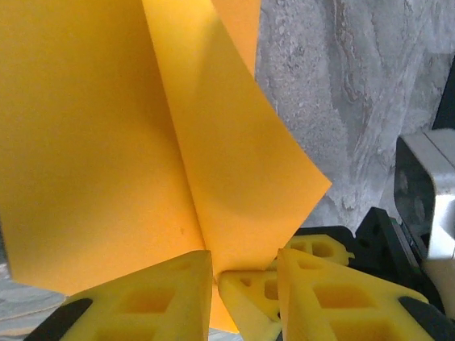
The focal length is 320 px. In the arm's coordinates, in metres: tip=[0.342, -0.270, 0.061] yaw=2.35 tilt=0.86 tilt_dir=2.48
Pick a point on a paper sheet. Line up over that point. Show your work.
Paper sheet: pixel (98, 115)
Going straight down, the gripper lands at: (155, 213)
Gap right in the image ≈ -0.015 m
Gap up in the image ≈ 0.042 m
Image right, in the arm's axes = (cos(yaw), sin(yaw)) = (cos(2.35), sin(2.35)) = (-0.703, 0.711)
Image up, in the arm's axes = (-sin(yaw), cos(yaw)) = (-0.711, -0.703)
Move = gap right × image right + gap up × image up = -0.015 × (-0.703, 0.711) + 0.042 × (-0.711, -0.703) = (-0.019, -0.040) m
New position = tip + move = (0.342, -0.270) + (-0.019, -0.040) = (0.323, -0.310) m
Length of the move = √((-0.019)² + (-0.040)²) = 0.044 m
Lined up to begin with (within 0.02 m)? 0.044 ≥ 0.02, so no
